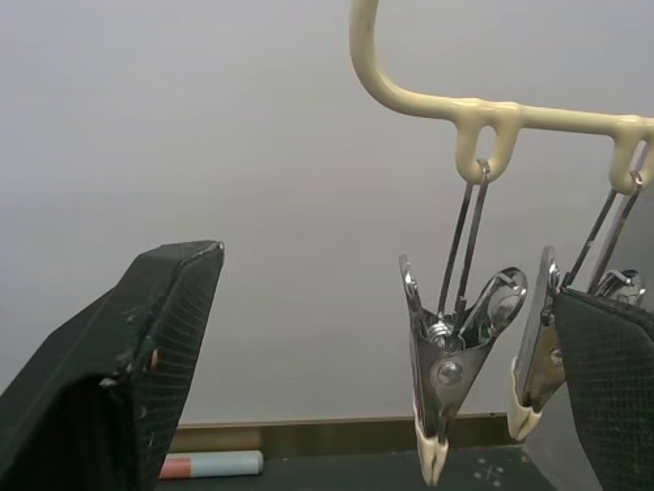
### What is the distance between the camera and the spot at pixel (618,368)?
I'd estimate 7.9 centimetres.

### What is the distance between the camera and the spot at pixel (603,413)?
I'd estimate 8.2 centimetres.

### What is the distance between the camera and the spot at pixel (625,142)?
I'd estimate 18.4 centimetres.

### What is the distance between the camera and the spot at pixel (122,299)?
I'd estimate 7.4 centimetres.

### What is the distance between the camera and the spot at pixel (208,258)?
I'd estimate 9.1 centimetres.

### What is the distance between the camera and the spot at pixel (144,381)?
I'd estimate 6.6 centimetres.

